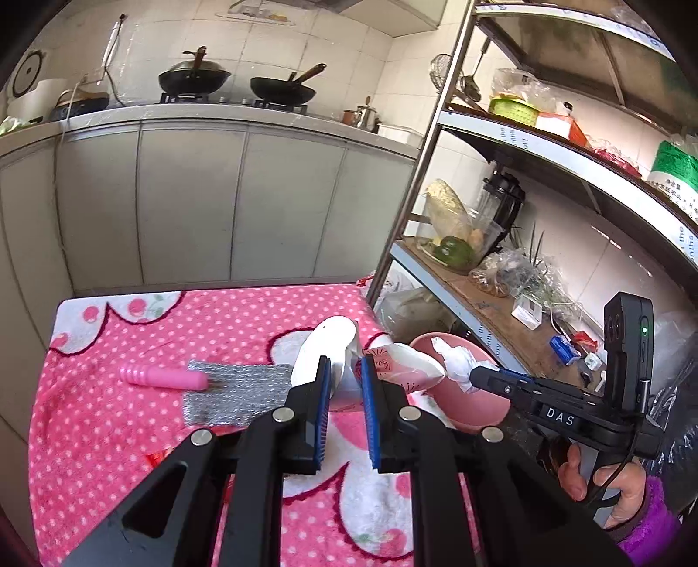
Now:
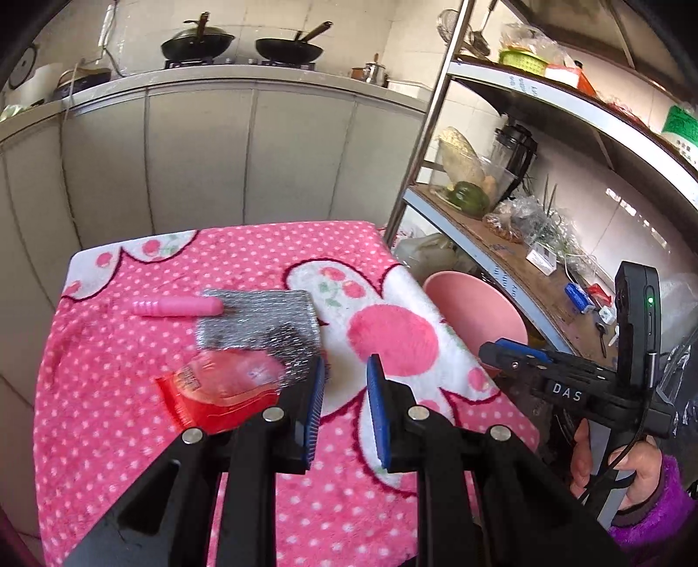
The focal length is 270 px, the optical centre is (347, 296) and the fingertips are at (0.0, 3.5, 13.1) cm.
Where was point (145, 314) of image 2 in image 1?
[132, 382]
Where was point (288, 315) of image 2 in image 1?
[272, 393]
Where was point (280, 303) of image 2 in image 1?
[264, 379]
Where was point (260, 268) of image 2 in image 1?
[244, 338]
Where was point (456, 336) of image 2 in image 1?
[437, 407]
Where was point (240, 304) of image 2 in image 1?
[225, 379]
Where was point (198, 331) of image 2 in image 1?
[184, 405]
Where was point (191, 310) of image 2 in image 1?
[177, 383]
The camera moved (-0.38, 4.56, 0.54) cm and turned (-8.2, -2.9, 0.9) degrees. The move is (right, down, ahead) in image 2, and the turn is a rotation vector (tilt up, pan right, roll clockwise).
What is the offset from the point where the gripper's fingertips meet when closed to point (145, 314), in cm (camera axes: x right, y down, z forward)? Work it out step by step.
Match in image 1: (132, 382)
Lens distortion: too large to triangulate
Depth by eye ≈ 23.4 cm
Right of the camera ≈ -22.0 cm
Down from the camera ≈ 2.0 cm
Offset = (right, down, depth) - fingertips = (-22.0, 2.0, 23.4) - (0.0, 3.5, 13.1) = (-22.0, -1.5, 10.3) cm
Would closing now pinch that exact spot? no
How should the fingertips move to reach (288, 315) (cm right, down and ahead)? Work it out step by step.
Match in image 1: (272, 393)
Lens distortion: too large to triangulate
Depth by eye ≈ 28.6 cm
Right of the camera = (x - centre x) · depth / focal length = (288 - 347) · 28.6 / 270 = -6.2 cm
Down from the camera = (y - centre y) · depth / focal length = (315 - 296) · 28.6 / 270 = 2.0 cm
Offset = (right, down, depth) - fingertips = (-6.2, 2.0, 28.6) - (0.0, 3.5, 13.1) = (-6.2, -1.5, 15.5) cm
Would closing now pinch that exact spot? no
